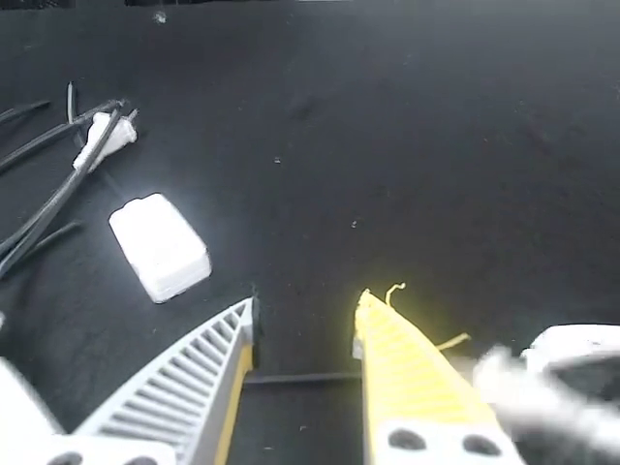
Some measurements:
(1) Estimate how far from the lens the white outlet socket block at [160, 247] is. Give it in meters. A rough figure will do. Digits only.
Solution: 0.20
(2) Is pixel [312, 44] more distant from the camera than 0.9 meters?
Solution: no
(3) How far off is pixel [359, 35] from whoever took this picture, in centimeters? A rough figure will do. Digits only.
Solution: 37
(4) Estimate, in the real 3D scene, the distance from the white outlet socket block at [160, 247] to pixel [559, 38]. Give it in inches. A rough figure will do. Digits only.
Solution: 15
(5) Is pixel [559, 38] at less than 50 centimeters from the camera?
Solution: yes
